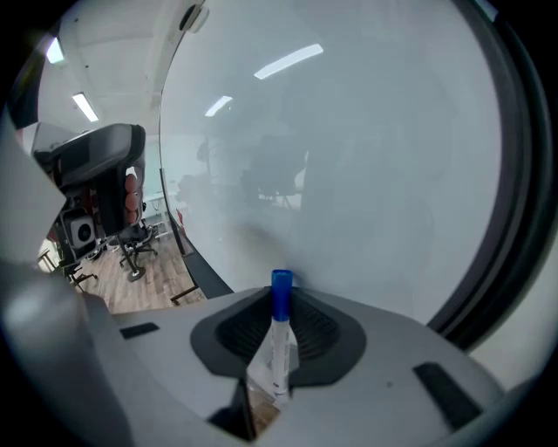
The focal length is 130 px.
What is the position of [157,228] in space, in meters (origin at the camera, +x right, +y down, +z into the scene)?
(-2.869, 0.128, 2.413)

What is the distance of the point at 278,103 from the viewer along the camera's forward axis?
7.8 cm

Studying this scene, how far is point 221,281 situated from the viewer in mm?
282

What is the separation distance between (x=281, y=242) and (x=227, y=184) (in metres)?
0.099

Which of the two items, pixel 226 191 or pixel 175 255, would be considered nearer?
pixel 226 191

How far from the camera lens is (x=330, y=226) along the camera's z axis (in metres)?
0.080

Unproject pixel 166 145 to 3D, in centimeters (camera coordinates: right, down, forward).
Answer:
(-51.3, -35.0, 43.4)

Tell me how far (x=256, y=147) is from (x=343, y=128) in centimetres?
7.3

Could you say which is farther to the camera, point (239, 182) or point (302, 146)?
point (239, 182)

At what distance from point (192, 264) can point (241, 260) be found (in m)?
0.257

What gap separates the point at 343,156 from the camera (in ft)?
0.209

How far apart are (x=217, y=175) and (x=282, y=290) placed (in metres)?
0.161

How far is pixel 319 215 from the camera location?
0.084m

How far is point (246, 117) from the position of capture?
0.102m

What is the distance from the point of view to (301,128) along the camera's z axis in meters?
0.075

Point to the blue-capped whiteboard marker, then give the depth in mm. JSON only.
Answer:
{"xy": [280, 336], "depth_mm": 104}

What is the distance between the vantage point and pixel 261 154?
0.103 metres

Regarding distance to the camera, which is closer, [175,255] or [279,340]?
[279,340]
